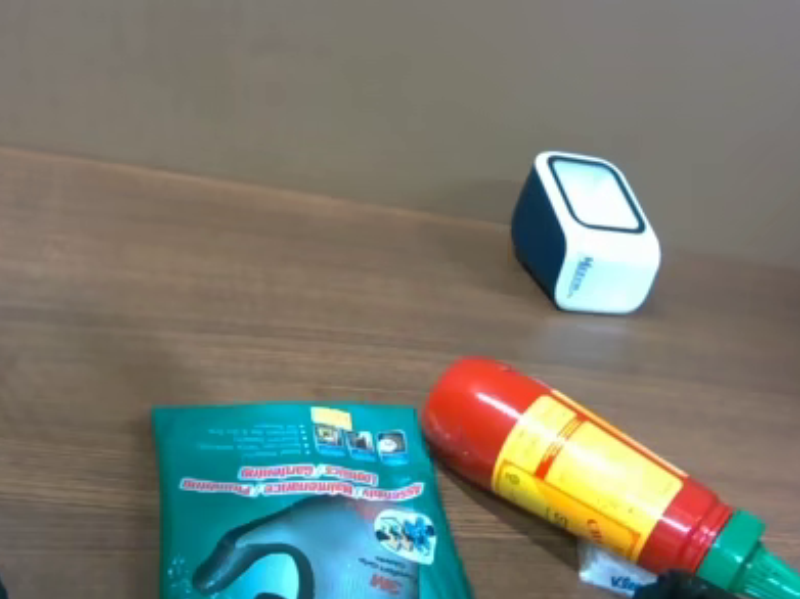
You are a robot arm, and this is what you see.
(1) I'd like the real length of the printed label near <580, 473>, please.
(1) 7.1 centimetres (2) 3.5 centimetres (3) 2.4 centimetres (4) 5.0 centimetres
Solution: (1)
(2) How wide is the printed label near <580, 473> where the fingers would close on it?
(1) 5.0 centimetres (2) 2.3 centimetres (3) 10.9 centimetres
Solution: (1)
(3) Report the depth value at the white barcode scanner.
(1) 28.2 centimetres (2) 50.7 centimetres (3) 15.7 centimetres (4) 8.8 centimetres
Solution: (2)
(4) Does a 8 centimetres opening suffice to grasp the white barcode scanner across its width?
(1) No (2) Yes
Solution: (1)
